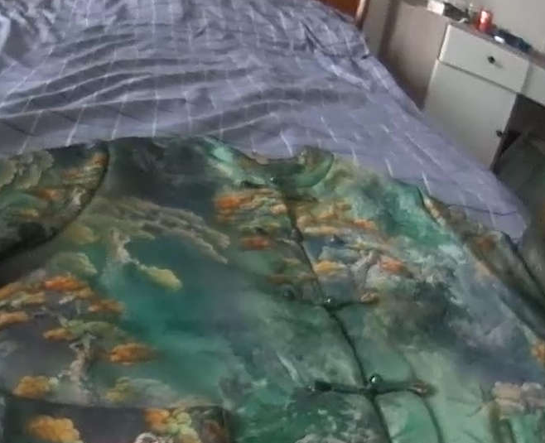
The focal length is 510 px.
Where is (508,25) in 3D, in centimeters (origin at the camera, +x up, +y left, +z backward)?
(100.1, -120.9, -221.4)

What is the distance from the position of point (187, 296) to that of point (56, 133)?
35.1cm

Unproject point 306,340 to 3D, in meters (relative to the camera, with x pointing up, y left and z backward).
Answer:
(-0.081, -0.025, -0.349)

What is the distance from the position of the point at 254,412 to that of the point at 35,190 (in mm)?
292

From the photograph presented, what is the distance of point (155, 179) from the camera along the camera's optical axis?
50.6 cm

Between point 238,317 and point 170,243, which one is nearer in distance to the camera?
point 238,317

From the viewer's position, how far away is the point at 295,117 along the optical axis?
2.915 feet

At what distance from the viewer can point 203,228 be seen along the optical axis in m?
0.452

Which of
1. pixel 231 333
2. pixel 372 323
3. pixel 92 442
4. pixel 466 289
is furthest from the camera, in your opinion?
pixel 466 289

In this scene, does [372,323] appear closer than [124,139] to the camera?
Yes

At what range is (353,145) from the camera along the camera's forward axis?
0.830m

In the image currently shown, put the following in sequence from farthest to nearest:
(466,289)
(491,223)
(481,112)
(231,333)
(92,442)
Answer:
(481,112) > (491,223) > (466,289) > (231,333) > (92,442)

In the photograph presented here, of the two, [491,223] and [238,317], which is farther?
[491,223]

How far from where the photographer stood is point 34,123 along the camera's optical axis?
596mm

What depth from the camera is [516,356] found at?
1.339ft

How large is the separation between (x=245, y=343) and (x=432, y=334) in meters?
0.167

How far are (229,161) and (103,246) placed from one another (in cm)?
22.1

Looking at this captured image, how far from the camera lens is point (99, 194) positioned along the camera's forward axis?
45.1 cm

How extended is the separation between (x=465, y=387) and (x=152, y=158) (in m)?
0.373

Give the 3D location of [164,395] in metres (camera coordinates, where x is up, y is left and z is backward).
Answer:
(-0.099, 0.060, -0.275)

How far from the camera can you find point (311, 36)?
150.7cm

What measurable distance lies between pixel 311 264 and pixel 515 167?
220.0 centimetres

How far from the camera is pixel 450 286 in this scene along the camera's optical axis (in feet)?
1.561
